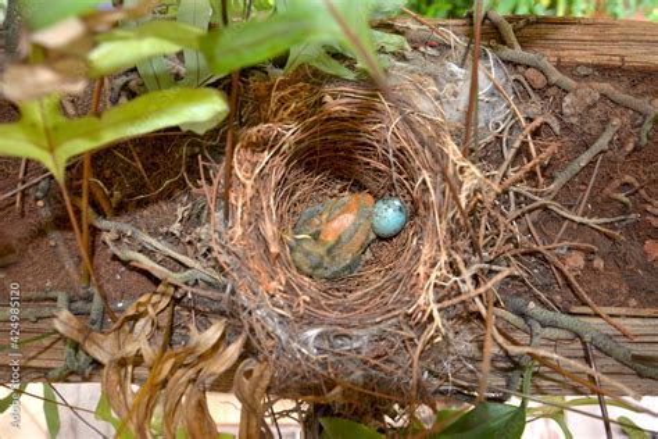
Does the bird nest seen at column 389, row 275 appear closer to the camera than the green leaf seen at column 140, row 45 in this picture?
No.
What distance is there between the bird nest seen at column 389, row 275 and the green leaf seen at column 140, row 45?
20.4 centimetres.
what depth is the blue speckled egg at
59.7 centimetres.
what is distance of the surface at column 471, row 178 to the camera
52.7 centimetres.
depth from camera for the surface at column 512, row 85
57.2 centimetres.
